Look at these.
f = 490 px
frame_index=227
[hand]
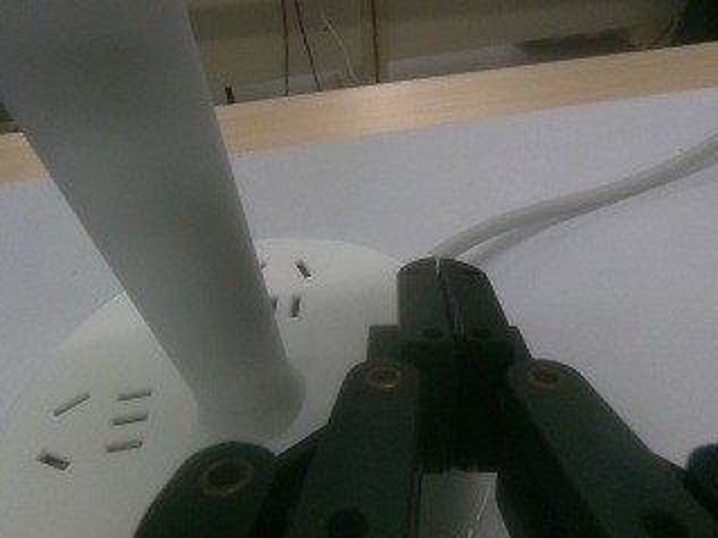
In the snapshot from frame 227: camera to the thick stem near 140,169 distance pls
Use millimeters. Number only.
62
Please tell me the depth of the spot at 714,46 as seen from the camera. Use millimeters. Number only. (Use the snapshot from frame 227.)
340
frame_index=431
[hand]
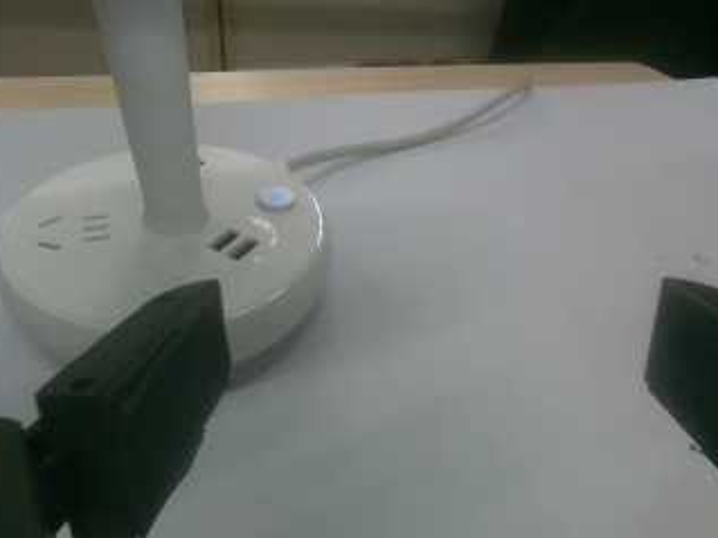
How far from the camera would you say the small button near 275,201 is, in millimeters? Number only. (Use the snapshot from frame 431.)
201
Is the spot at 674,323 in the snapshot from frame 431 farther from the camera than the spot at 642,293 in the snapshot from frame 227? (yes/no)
no
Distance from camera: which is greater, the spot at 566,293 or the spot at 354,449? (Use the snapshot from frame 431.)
spot at 566,293
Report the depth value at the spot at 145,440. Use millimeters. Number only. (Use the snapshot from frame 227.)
109
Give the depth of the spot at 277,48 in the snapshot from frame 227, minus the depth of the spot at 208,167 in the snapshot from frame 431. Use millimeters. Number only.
996
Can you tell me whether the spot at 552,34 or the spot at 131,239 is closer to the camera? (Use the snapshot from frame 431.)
spot at 131,239
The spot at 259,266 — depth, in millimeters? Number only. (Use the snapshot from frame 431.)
177
